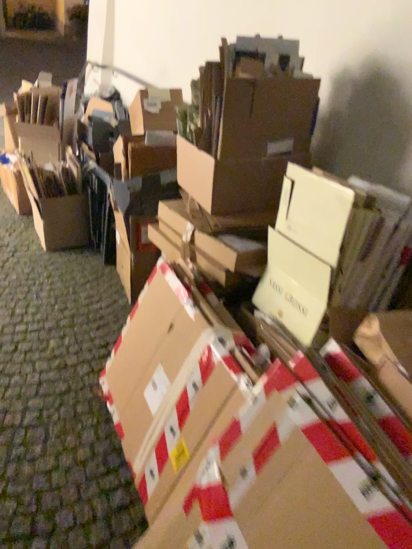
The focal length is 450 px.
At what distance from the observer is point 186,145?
1.80 metres

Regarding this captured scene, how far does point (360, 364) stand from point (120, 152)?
2.31m

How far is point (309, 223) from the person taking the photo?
1.29m

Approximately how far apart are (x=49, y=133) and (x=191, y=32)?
3.82 ft

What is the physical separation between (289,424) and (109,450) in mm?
1046

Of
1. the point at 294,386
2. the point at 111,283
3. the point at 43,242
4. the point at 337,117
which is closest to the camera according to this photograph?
the point at 294,386

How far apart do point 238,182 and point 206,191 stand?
121 millimetres

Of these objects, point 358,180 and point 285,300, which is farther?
point 358,180

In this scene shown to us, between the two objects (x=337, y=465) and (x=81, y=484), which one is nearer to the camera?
(x=337, y=465)

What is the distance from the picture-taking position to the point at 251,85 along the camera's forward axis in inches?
56.2

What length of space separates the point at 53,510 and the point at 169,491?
0.40m

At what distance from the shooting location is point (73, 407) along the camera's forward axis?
1.75 metres

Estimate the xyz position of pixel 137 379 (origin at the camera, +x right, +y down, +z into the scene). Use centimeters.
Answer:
(-23, 38, 154)

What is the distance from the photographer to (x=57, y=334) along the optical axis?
216 cm

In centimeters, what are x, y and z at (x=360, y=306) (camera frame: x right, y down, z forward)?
(45, 11, 131)

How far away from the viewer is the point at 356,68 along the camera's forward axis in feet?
5.20

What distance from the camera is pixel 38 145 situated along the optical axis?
10.3 ft

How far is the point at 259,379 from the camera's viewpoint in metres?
0.90

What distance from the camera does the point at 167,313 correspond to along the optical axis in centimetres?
152

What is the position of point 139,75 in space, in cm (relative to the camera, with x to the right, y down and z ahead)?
(-56, -165, 383)

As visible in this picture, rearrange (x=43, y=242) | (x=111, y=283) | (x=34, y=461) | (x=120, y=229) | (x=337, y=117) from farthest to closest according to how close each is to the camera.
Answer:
(x=43, y=242) → (x=111, y=283) → (x=120, y=229) → (x=337, y=117) → (x=34, y=461)

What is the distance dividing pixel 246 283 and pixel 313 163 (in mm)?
584

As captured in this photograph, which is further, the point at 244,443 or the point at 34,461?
the point at 34,461
